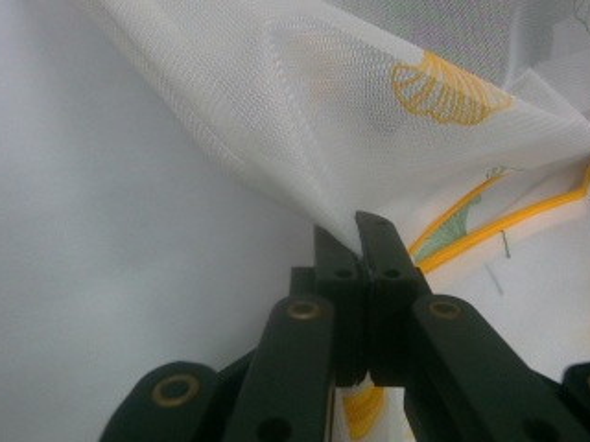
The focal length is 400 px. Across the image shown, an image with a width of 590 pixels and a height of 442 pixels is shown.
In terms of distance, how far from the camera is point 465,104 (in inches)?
5.51

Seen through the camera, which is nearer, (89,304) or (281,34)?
(281,34)

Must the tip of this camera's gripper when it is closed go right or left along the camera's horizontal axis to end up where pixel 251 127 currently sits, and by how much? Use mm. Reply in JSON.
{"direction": "left", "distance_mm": 25}

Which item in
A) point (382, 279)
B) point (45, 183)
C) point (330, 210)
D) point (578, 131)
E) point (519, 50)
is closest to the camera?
point (382, 279)

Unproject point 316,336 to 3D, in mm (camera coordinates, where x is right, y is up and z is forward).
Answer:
(4, -19, 66)

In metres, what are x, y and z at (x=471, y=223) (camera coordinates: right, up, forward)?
(0.083, -0.001, 0.185)

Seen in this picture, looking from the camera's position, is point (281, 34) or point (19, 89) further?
point (19, 89)

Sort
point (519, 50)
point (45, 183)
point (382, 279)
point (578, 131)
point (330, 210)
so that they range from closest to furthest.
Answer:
1. point (382, 279)
2. point (330, 210)
3. point (45, 183)
4. point (578, 131)
5. point (519, 50)

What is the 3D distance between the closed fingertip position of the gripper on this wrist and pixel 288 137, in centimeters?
3.6

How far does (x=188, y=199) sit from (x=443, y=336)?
0.327 feet

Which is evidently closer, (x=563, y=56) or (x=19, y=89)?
(x=19, y=89)

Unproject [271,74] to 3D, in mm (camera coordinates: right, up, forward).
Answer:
(-5, 35, 96)

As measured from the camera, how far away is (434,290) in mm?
169

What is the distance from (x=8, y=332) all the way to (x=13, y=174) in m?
0.046

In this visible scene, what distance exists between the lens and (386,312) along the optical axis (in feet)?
0.259

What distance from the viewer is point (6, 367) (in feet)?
0.367

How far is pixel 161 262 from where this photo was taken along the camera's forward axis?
0.431 feet

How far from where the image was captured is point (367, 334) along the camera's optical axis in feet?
0.268

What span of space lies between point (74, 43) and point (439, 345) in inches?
5.71

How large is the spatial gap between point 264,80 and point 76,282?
0.270 feet

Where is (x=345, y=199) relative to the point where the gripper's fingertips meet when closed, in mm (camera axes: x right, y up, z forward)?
(3, 15, 20)

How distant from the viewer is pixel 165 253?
132 millimetres

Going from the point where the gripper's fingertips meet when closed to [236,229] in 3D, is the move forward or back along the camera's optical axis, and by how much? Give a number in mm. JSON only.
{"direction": "forward", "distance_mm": 30}

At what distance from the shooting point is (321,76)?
0.112 meters

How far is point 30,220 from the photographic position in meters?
0.121
